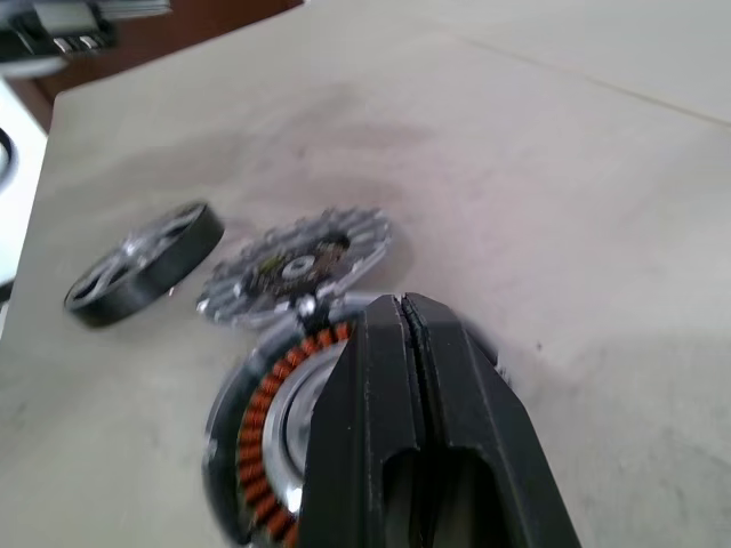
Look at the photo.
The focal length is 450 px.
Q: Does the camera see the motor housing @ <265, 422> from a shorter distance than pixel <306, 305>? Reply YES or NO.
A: YES
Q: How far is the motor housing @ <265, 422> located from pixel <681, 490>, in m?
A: Around 0.110 m
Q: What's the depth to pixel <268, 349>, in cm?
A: Around 14.7 cm
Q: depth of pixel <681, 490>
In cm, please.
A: Around 11.2 cm
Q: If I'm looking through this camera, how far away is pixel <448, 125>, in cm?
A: Around 25.8 cm
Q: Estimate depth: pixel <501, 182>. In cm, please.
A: Around 21.1 cm
